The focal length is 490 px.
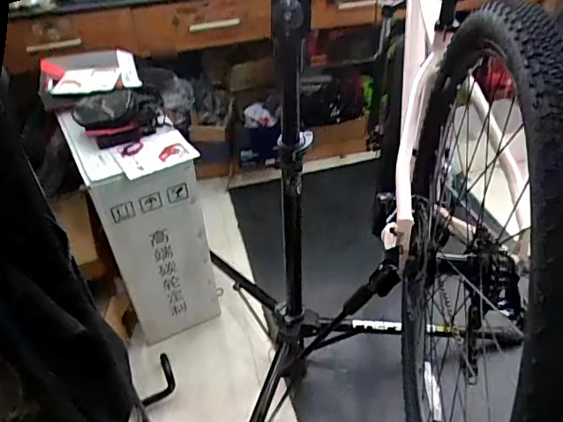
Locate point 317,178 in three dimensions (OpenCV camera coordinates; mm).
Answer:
(176, -159, 2422)

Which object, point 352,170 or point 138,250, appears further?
point 352,170

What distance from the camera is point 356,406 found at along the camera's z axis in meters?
1.423

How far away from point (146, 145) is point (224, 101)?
85.3cm

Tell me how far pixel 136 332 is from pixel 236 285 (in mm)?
361

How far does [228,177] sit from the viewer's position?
7.186 feet

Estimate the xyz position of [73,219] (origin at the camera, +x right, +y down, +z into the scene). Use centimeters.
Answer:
(-75.7, 3.1, 178.8)

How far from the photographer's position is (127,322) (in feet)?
5.210

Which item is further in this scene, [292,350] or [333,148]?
[333,148]

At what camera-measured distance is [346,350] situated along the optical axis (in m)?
1.502

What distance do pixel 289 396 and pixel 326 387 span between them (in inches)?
4.76

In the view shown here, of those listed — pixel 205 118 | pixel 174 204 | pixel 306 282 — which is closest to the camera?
pixel 174 204

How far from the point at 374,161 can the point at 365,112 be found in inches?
9.82

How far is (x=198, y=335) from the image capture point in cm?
157.8

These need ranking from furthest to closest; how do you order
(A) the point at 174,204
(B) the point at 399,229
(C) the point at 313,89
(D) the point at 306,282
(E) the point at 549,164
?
(C) the point at 313,89
(D) the point at 306,282
(A) the point at 174,204
(B) the point at 399,229
(E) the point at 549,164

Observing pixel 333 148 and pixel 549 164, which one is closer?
pixel 549 164

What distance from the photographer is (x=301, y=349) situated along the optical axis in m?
1.438

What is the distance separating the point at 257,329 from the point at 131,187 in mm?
707

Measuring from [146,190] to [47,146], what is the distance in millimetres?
680

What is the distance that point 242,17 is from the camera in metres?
1.722

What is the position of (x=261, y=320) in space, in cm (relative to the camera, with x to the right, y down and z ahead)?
(-6.5, 35.9, 160.4)

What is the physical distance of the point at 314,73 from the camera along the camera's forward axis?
216.1cm

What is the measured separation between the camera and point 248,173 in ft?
7.134
